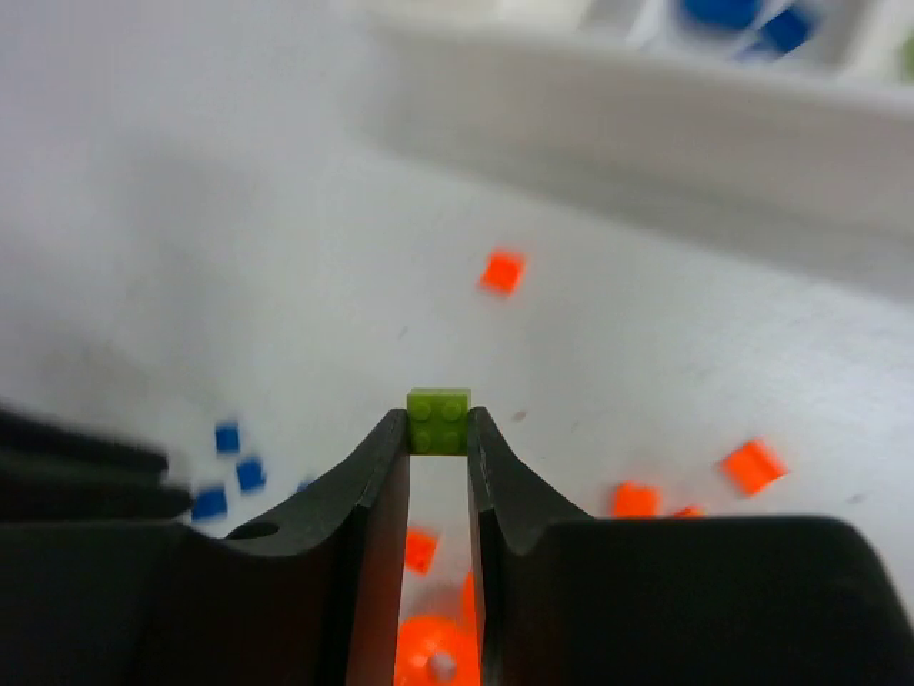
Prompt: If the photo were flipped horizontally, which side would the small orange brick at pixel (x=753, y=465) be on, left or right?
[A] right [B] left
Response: [B] left

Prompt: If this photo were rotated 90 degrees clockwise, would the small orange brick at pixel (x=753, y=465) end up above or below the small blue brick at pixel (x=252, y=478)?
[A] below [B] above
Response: [A] below

